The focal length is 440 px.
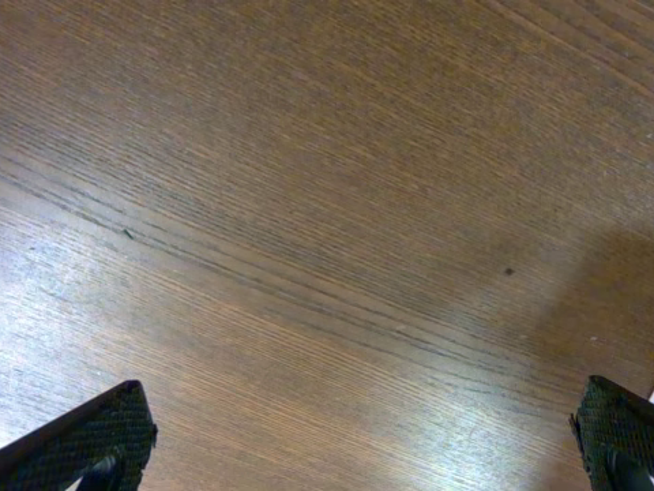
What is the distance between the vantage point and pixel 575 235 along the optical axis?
0.197 m

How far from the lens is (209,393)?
0.264m

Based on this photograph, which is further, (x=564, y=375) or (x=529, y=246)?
(x=564, y=375)

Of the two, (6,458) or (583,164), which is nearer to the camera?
(6,458)

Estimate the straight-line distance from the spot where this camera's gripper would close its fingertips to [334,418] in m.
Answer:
0.176

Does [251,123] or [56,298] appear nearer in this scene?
[251,123]

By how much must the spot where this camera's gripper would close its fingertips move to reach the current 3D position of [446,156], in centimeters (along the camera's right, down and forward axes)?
(4.5, -7.4, 9.9)

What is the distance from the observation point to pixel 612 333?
0.697 feet

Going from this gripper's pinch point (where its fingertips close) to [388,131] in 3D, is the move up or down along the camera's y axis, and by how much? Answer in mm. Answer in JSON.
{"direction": "up", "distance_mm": 84}

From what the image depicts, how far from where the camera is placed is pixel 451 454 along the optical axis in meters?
0.256

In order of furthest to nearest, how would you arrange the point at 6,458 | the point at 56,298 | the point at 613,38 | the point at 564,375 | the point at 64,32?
the point at 56,298
the point at 564,375
the point at 64,32
the point at 613,38
the point at 6,458

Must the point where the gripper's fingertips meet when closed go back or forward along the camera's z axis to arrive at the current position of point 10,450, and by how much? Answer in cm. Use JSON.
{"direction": "back", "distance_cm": 2.5}

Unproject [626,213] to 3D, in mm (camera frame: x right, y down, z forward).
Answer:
(137, -15, 190)

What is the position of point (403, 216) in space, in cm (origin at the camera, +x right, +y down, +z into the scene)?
(3.7, -1.4, 20.7)

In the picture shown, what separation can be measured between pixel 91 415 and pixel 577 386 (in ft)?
0.767

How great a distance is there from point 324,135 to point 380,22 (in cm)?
5.2

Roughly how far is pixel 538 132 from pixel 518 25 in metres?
0.045

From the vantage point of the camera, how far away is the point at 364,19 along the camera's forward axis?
0.180 meters

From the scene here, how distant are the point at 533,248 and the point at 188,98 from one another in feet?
0.569

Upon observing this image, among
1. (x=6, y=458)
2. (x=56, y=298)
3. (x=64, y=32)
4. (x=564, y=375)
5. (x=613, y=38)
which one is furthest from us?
(x=56, y=298)

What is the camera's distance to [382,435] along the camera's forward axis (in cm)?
25.8

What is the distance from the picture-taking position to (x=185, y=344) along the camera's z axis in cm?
25.4

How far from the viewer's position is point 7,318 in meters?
0.265

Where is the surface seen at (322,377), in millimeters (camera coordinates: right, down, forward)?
(-2, 73, 248)

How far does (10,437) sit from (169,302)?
0.525 ft

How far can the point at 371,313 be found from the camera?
229 mm

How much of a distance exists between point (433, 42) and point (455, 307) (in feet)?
0.408
